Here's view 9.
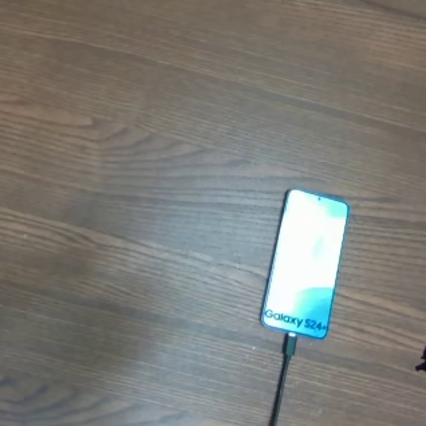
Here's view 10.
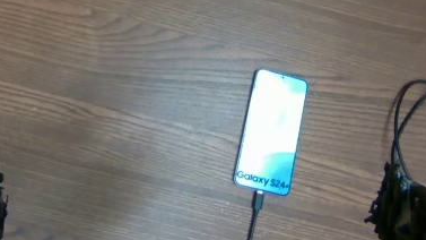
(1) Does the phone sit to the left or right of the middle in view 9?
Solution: right
